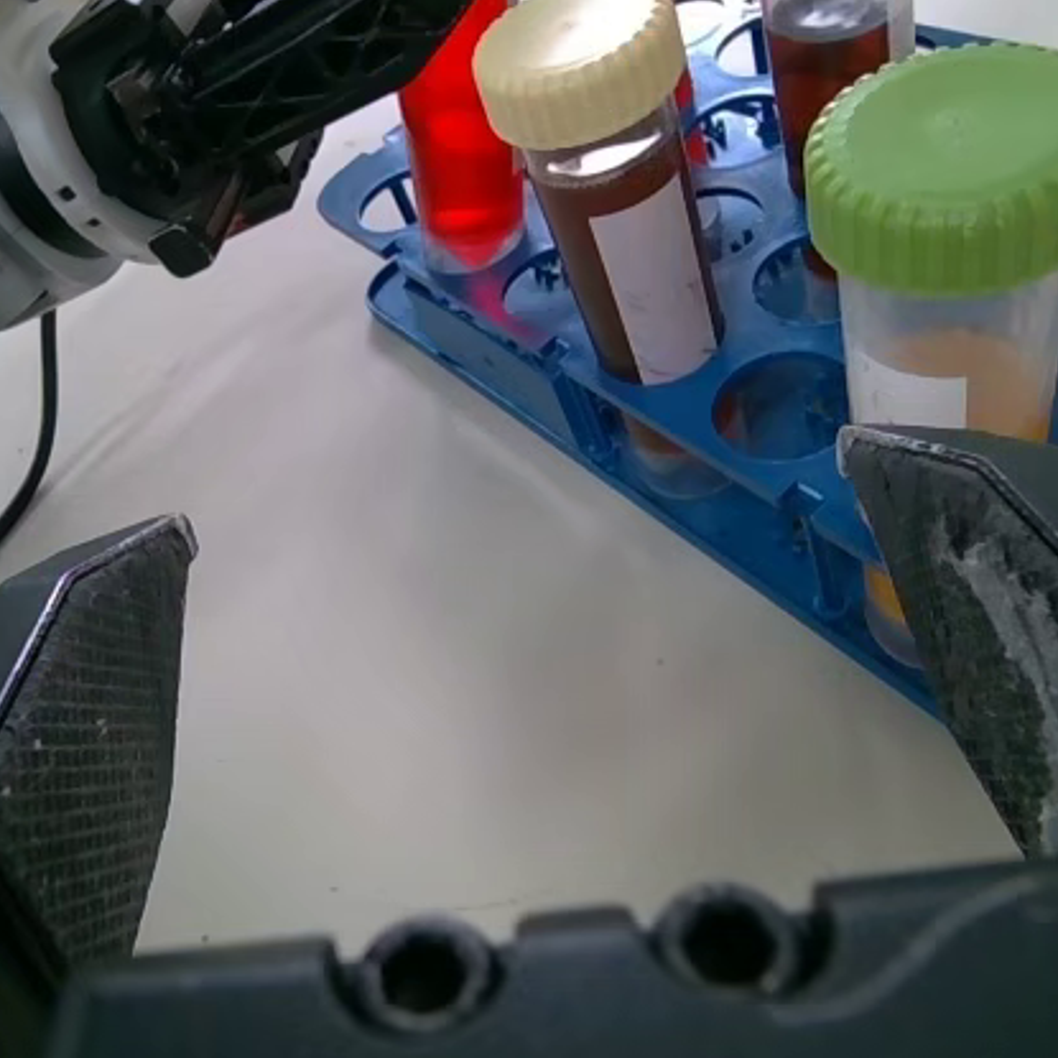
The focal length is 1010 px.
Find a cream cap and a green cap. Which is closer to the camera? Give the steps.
Cream cap: pixel (579, 65), depth ≈ 16.0 cm
Green cap: pixel (964, 166), depth ≈ 12.0 cm
Depths: 12.0 < 16.0
Answer: green cap
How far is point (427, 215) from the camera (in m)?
0.259
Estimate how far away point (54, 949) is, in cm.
6.5
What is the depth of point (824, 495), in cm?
18.2
